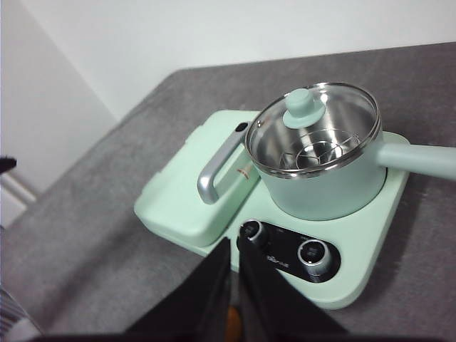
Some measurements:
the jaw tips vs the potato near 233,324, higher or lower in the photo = higher
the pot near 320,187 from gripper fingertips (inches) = 10
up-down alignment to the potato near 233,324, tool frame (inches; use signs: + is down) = 9
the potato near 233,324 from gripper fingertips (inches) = 11
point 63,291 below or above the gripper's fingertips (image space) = below
